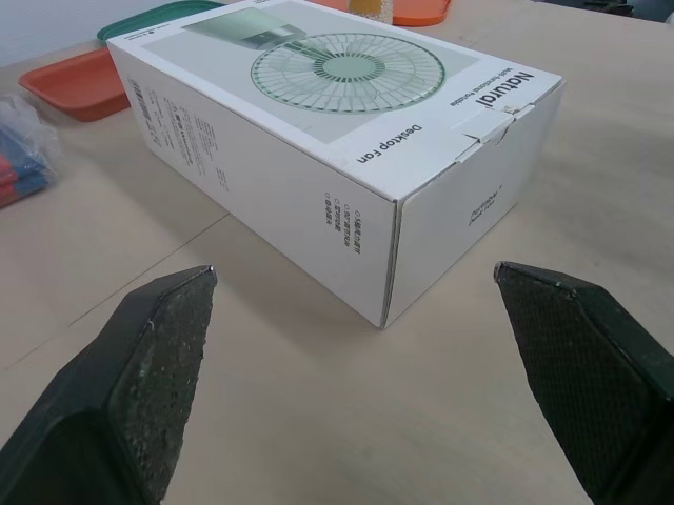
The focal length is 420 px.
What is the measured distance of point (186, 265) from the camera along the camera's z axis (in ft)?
0.772

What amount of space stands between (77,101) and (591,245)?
430mm

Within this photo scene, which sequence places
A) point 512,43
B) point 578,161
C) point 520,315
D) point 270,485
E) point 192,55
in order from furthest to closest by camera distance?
point 512,43 → point 578,161 → point 192,55 → point 270,485 → point 520,315

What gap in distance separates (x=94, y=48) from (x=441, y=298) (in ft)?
1.561

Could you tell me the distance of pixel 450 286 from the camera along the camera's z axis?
22.5cm

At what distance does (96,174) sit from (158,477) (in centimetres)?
29.1

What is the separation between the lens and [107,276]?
231 mm

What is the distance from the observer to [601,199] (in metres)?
0.280

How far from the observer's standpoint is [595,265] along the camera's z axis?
237mm

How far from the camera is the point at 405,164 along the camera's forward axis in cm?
16.3

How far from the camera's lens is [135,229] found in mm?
256

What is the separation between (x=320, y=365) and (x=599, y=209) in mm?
214

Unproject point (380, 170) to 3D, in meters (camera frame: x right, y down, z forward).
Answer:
(0.016, -0.032, 0.160)

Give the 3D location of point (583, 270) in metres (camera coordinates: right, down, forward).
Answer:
(0.140, 0.010, 0.235)

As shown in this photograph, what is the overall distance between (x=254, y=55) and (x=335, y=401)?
7.68 inches

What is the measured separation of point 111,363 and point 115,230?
0.743 ft

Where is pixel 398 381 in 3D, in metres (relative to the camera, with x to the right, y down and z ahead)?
(0.027, 0.057, 0.187)

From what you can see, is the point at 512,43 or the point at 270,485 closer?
the point at 270,485

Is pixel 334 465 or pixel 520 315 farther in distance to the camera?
pixel 334 465

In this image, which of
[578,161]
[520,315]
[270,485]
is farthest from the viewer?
[578,161]

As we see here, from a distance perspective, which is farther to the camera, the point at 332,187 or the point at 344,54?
the point at 344,54

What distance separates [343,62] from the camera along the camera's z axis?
0.233m

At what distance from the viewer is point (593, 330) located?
67mm
